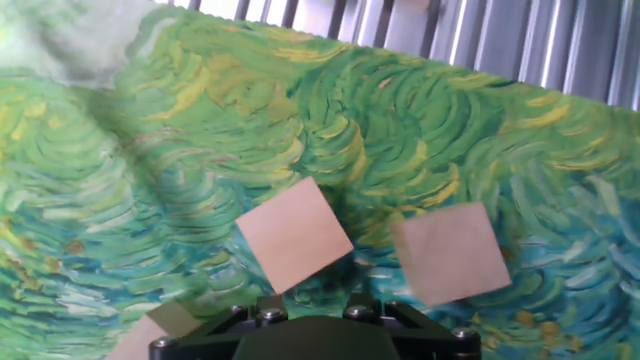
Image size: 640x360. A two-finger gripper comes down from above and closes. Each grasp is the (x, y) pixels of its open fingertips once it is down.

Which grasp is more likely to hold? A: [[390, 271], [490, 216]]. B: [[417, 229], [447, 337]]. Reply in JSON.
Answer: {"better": "A", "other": "finger_hits_object"}

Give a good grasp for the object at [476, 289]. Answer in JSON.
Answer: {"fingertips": [[400, 206], [486, 296]]}

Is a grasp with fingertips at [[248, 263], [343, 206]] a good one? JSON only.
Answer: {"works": true}

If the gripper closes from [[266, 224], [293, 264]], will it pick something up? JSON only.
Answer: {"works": false, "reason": "too_narrow"}

